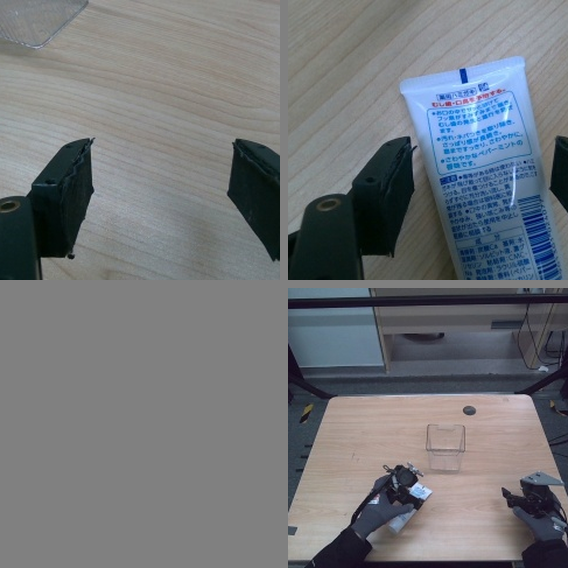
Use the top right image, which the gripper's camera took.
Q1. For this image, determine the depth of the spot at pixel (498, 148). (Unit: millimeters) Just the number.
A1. 105

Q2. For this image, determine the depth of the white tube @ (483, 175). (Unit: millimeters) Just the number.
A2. 103

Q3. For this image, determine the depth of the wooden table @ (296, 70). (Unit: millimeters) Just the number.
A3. 138

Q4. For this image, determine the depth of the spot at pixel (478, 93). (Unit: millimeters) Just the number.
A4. 121

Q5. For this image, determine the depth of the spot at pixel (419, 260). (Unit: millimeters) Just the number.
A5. 122

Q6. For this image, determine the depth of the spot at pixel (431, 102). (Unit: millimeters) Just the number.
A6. 120

